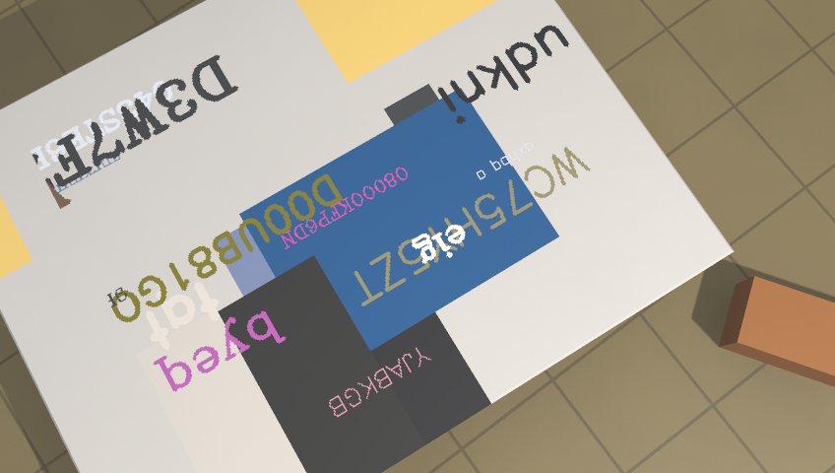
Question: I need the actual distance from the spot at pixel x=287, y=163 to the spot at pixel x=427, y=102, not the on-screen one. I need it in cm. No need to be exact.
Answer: Approx. 5 cm.

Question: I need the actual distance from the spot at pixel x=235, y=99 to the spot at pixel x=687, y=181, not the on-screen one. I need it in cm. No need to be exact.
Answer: Approx. 18 cm.

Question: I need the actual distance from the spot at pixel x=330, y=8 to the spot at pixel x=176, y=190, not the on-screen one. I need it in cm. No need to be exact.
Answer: Approx. 8 cm.

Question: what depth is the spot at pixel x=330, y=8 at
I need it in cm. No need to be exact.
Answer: Approx. 27 cm.

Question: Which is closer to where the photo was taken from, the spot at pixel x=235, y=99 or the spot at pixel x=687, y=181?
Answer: The spot at pixel x=235, y=99.

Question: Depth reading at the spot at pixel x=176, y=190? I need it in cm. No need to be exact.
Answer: Approx. 25 cm.

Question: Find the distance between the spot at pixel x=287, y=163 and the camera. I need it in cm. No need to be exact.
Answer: Approx. 25 cm.

